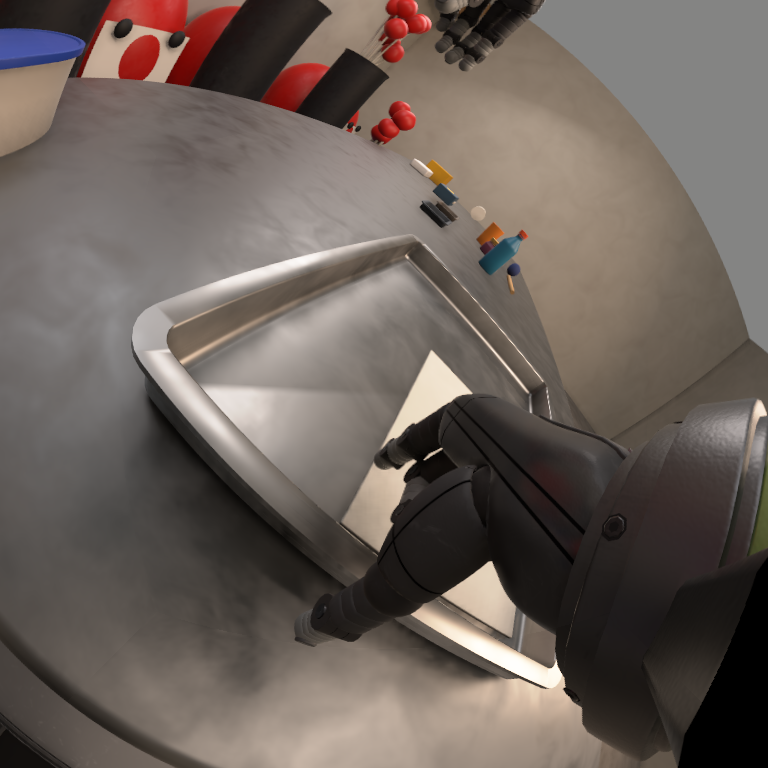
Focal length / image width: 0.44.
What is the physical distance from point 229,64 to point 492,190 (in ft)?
11.571

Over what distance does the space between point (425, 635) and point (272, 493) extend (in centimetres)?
12.1

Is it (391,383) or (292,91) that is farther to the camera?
(292,91)

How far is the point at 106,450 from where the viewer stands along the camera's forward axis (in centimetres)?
10.6

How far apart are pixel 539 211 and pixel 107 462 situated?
4.656m

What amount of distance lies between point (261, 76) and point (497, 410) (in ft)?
6.658

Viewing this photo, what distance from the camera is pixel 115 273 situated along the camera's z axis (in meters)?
0.148

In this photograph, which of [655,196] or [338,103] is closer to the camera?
[338,103]

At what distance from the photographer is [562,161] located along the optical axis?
10.364 feet

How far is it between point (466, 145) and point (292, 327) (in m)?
4.521

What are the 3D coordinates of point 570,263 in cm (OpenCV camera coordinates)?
(247.6, -160.0, 380.6)

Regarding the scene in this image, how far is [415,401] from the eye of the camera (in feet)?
0.871

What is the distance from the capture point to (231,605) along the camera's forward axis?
0.354 feet

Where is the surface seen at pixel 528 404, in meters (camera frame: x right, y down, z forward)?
(0.216, 0.031, 0.471)

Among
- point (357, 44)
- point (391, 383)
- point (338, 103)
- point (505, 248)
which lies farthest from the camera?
point (357, 44)

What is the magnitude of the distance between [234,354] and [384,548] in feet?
0.460

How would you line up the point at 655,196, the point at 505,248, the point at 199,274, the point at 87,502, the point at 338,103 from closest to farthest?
the point at 87,502 → the point at 199,274 → the point at 505,248 → the point at 338,103 → the point at 655,196

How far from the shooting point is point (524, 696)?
0.527 ft

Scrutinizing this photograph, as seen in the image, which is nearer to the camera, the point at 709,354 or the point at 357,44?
the point at 357,44

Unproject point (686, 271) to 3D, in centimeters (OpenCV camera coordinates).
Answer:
(425.0, -158.1, 318.9)

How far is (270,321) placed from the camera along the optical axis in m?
0.210

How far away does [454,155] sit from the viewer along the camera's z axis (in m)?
3.552

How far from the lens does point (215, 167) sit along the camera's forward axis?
285 mm
